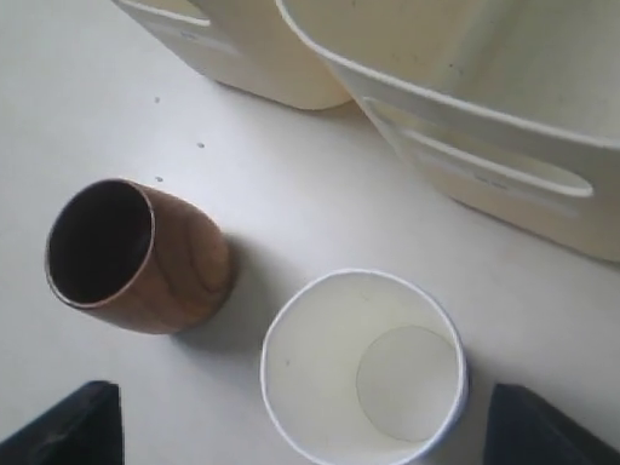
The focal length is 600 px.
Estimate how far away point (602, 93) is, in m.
0.284
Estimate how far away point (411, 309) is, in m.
0.250
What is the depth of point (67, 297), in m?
0.288
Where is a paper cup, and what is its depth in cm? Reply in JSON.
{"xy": [365, 374], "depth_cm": 29.6}
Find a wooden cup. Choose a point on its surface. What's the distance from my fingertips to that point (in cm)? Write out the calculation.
Where the fingertips would meet: pixel (307, 423), depth ≈ 12.0 cm
Wooden cup: pixel (107, 275), depth ≈ 33.0 cm
Ahead = object depth − fingertip depth = 33.0 − 12.0 = 21.0 cm
Right of the fingertips ≈ -11.1 cm
Down from the fingertips ≈ -2.6 cm
Distance = √(ahead² + right² + down²) = √(21.0² + (-11.1)² + (-2.6)²) = 23.9 cm
